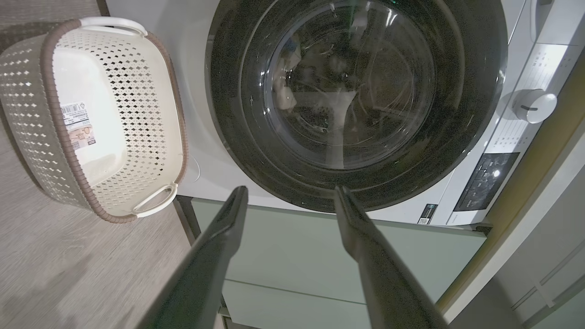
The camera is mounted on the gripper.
If you stretched a string from point (x=377, y=163) straight to point (x=324, y=175), how long would it be? Tell me briefly.
Just about 10.6 centimeters.
Is point (x=496, y=30) farther from the camera than point (x=377, y=163), or is it the other way around? Tell me briefly.
Point (x=377, y=163) is the more distant one.
which one is more distant point (x=455, y=226) or point (x=480, y=50)
Tell me briefly.
Point (x=455, y=226) is the farther one.
Who's closer to the camera, point (x=481, y=43) or point (x=507, y=207)? Tell me briefly.
Pretty sure it's point (x=481, y=43).
Length of the straight line joining point (x=481, y=43) and point (x=496, y=30)? Tell me briefly.
Just about 2.0 centimeters.
Along the viewing direction, how far away is point (x=324, y=175)? Tell me briefly.
46.5 centimeters or so.
If I drew a straight line from point (x=507, y=207) to point (x=455, y=226), how long would it be? Tell me briefly.
It comes to 11.1 centimeters.
